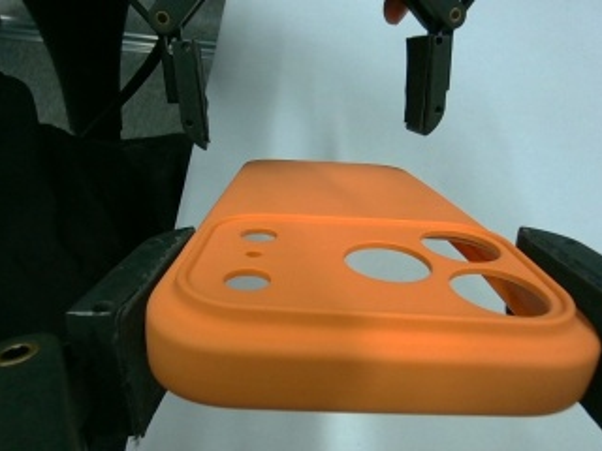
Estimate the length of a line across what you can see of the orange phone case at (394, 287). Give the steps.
Real size ≈ 6.8 cm
Opposite edges: (161, 282), (565, 292)
Size in the image = √((565 - 161)² + (292 - 282)²) = 404 px
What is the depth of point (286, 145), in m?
0.294
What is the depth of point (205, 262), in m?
0.071
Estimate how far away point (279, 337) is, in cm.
5.6
